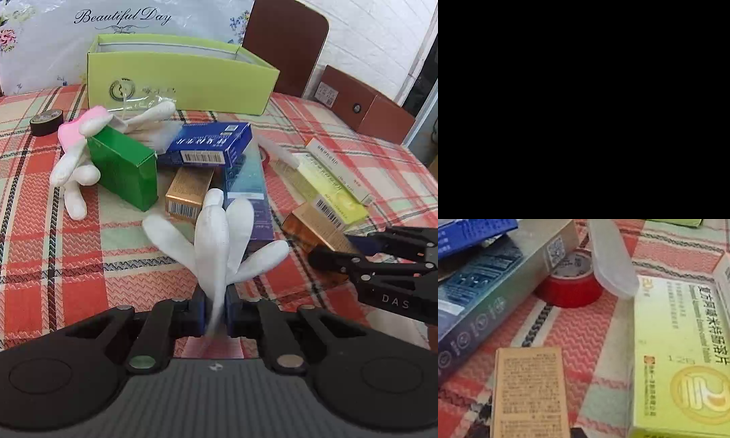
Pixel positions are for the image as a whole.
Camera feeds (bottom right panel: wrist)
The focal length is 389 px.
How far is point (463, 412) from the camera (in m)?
0.187
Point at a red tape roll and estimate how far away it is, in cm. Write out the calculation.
Position in the image: (572, 280)
Edge pixels: (556, 268), (593, 302)
Apparent size = sqrt((593 - 556)^2 + (302 - 268)^2) = 50 px
Real size: about 3.3 cm
Depth = focal length * real size / apparent size = 389 * 3.3 / 50 = 25.7 cm
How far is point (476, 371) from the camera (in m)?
0.208
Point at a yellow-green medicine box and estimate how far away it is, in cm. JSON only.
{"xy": [686, 359], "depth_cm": 18.0}
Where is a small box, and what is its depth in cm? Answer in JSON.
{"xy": [531, 421], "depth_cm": 13.7}
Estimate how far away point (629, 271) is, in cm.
22.4
